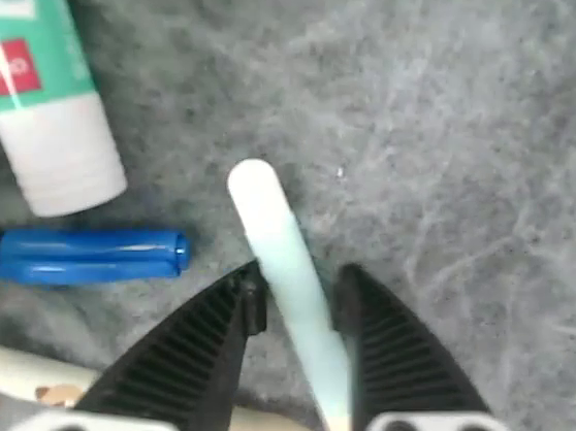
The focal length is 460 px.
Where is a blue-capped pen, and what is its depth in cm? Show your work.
Location: (23, 256)
Opposite edges: (78, 231), (78, 285)
Size in the image = 285 - 231 = 54 px
Physical size ≈ 1.2 cm
Depth = focal length × physical size / size in the image = 460 × 1.2 / 54 = 10.2 cm
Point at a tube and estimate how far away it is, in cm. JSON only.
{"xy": [25, 55], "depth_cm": 8.5}
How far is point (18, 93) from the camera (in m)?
0.086
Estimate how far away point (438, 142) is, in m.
0.111
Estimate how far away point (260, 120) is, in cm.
10.7
